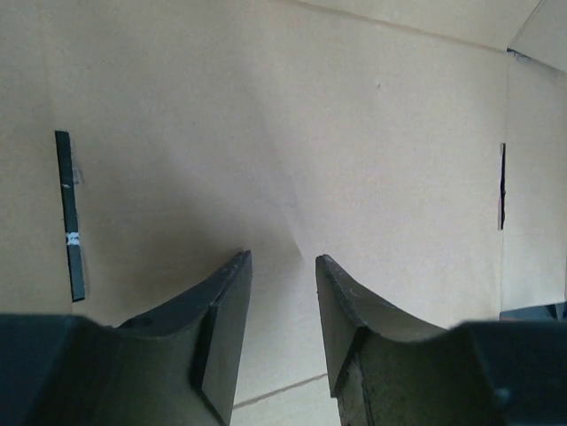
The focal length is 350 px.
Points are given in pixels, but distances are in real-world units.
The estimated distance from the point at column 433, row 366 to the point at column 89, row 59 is 0.136 m.
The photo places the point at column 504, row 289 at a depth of 0.253 m.
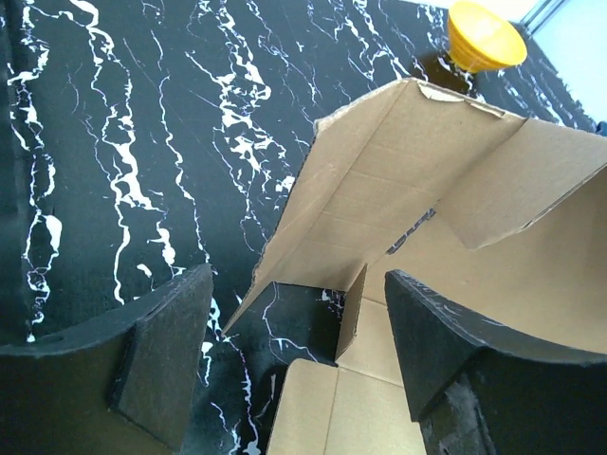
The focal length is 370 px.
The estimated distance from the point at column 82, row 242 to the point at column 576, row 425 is 0.273 m.
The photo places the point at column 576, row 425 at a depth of 0.049 m.
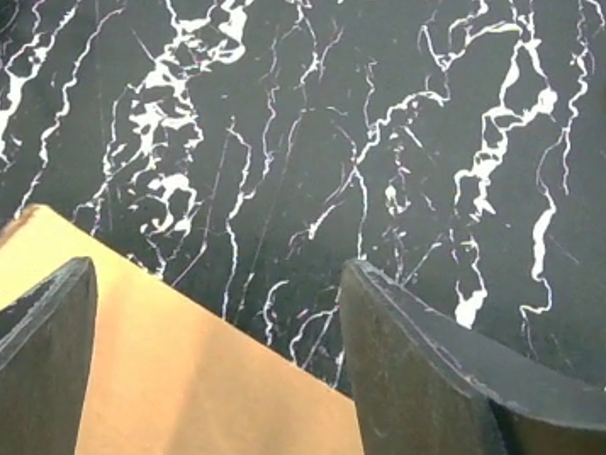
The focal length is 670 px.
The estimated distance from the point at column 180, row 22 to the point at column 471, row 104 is 0.210 m.
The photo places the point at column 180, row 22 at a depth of 0.466 m.
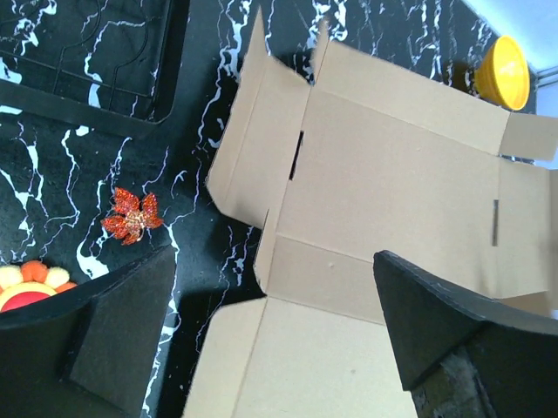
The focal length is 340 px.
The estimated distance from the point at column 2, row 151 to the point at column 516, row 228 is 0.527 m.
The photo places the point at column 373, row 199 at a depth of 0.387 m.
